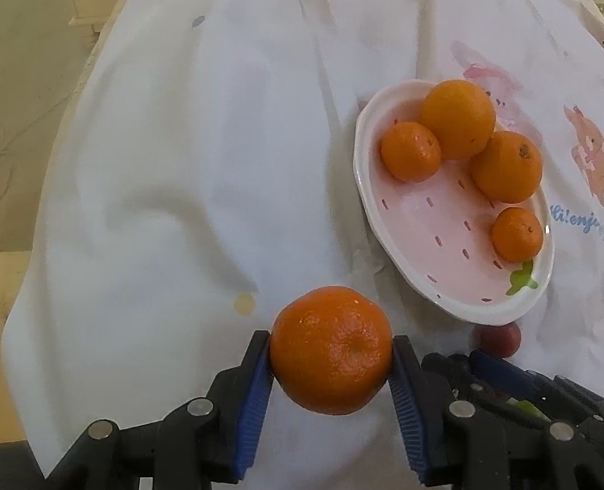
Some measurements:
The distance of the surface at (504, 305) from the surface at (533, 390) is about 71 mm.
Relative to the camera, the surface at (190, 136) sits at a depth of 170 mm.
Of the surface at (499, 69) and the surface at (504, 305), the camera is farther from the surface at (499, 69).
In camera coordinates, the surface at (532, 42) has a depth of 338 mm.
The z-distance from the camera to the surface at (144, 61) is 190 mm.
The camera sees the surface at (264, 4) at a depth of 225 mm.
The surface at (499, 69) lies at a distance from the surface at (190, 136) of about 335 mm.
